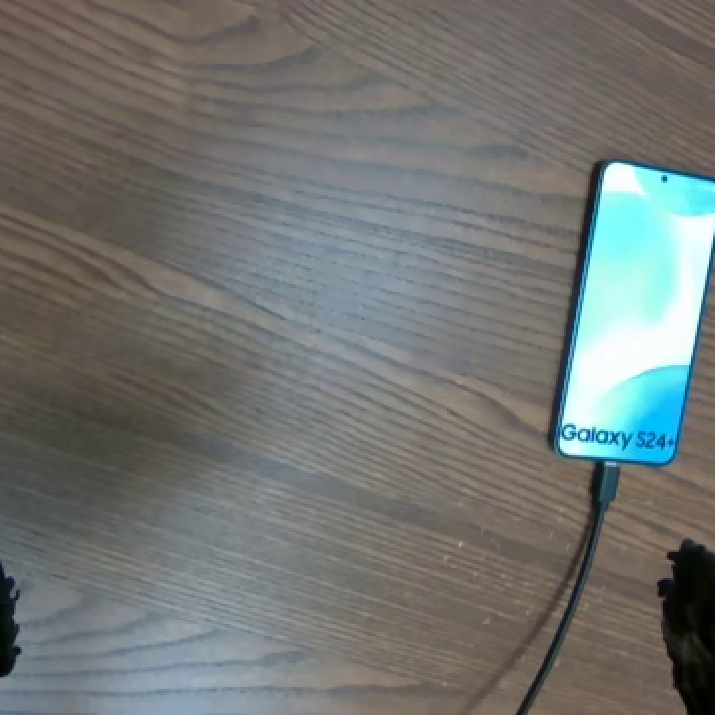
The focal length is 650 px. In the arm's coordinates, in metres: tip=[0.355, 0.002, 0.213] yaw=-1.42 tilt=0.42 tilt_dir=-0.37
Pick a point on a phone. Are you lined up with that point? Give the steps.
Phone: at (640, 314)
Where the gripper would land: (220, 385)
Gap right in the image ~ 0.220 m
Gap up in the image ~ 0.035 m
Image right, in the arm's axes = (cos(yaw), sin(yaw)) = (cos(-1.42), sin(-1.42)) = (0.150, -0.989)
Image up, in the arm's axes = (-sin(yaw), cos(yaw)) = (0.989, 0.150)
Move = gap right * image right + gap up * image up = 0.220 * (0.150, -0.989) + 0.035 * (0.989, 0.150) = (0.068, -0.212) m
Target = tip + move = (0.355, 0.002) + (0.068, -0.212) = (0.423, -0.210) m
Distance to move = sqrt(0.068**2 + (-0.212)**2) = 0.223 m
Lined up (within 0.02 m)? 0.223 >= 0.02, so no
